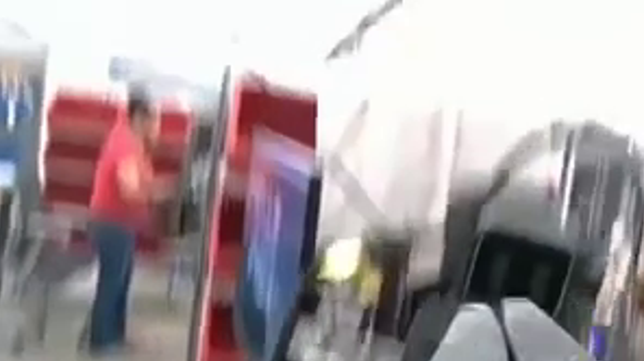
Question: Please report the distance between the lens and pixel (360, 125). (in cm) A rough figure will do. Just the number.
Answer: 218

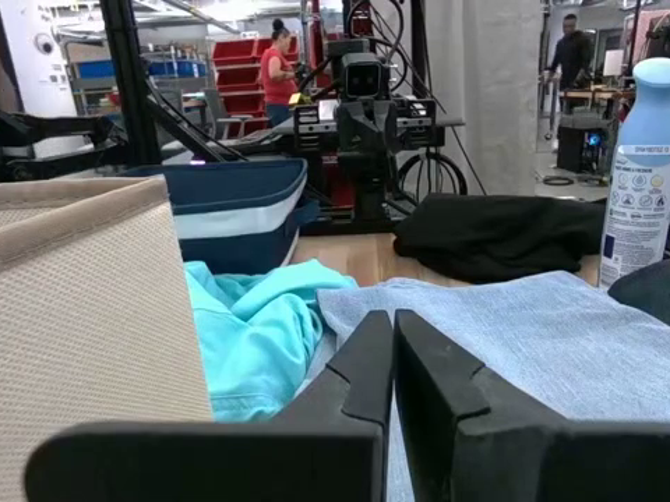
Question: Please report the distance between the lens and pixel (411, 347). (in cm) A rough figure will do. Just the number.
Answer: 8

